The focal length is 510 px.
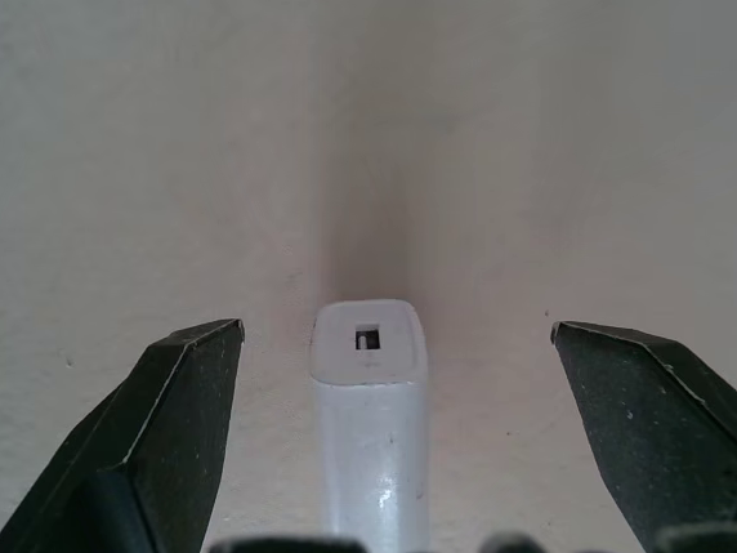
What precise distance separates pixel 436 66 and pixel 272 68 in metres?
0.037

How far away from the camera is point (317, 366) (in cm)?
10.3

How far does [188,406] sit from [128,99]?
7.9cm

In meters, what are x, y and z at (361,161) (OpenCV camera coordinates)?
(-0.002, -0.027, 0.121)

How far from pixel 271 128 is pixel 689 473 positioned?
0.337ft

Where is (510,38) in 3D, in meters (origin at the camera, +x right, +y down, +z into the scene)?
(0.032, -0.053, 0.116)

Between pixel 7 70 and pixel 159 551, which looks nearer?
pixel 159 551

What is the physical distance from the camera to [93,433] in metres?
0.062

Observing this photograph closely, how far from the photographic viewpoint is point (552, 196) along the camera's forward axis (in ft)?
0.412

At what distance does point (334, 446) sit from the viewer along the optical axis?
10.3 centimetres

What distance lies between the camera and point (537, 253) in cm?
12.9

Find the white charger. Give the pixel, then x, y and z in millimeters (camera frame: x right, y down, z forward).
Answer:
(370, 417), at (0, 27, 98)

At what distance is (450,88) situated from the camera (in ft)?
0.386

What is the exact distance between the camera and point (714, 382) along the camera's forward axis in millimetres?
70

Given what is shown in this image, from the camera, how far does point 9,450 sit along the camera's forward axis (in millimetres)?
137

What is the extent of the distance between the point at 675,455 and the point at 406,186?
78mm

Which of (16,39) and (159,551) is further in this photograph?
(16,39)
